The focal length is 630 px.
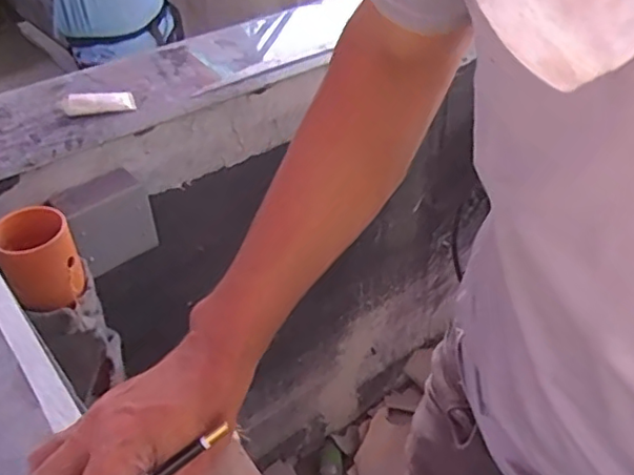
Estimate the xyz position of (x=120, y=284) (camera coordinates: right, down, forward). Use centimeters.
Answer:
(-31.0, 7.4, 99.5)

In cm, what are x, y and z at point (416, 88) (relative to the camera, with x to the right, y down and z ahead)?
(6.3, -9.4, 40.0)

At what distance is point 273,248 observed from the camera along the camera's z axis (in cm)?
40.8

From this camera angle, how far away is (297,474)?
1705 millimetres

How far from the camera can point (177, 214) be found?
3.336 feet

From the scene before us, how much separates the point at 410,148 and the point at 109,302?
0.709 m

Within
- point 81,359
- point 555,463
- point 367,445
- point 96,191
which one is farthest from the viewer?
point 367,445

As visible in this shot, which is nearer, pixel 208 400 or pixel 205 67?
pixel 208 400

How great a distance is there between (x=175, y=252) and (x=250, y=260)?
26.07 inches

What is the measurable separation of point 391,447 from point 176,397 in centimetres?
150.2

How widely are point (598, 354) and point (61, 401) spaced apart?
381mm

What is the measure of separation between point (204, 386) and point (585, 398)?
0.694ft

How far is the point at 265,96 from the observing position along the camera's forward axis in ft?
3.363

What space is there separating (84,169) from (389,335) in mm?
1104

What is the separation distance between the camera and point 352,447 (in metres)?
1.774

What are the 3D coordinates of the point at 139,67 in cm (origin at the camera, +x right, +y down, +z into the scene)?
(-27.4, -26.2, 97.1)

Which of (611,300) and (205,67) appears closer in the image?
(611,300)

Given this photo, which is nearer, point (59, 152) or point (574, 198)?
point (574, 198)

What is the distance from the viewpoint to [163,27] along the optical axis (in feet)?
6.563

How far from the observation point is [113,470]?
34.7 cm

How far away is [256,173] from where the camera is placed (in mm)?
1103

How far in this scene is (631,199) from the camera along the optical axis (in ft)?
0.708

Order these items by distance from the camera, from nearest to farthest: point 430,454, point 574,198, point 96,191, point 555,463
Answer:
point 574,198 < point 555,463 < point 430,454 < point 96,191
